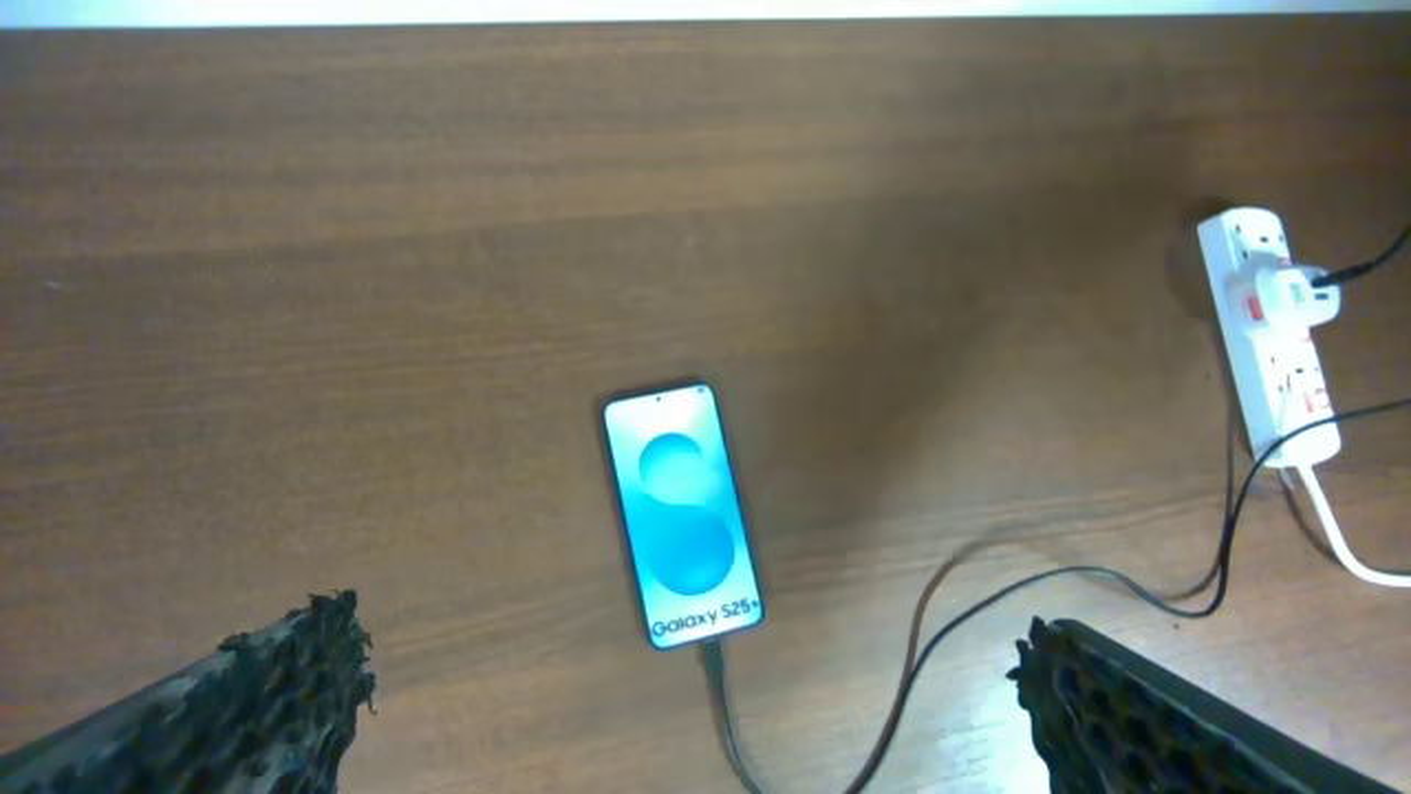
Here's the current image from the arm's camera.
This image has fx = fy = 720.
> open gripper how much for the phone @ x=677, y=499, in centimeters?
7.5 centimeters.
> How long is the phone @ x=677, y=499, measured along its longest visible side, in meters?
0.159 meters.
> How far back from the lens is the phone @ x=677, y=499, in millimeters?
457 millimeters.
